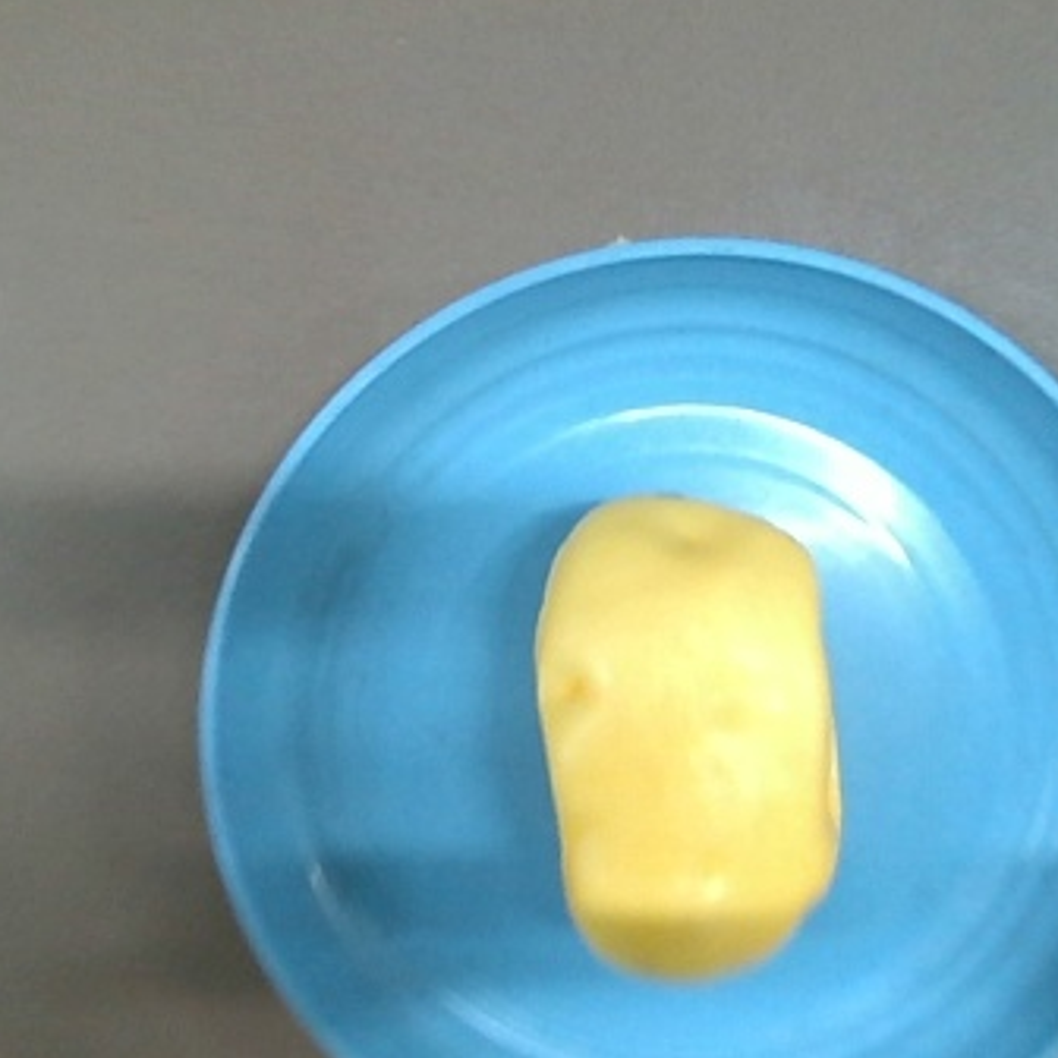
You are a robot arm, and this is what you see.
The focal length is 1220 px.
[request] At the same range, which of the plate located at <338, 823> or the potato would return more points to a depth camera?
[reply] the plate
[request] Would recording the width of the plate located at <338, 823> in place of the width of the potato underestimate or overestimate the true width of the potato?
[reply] overestimate
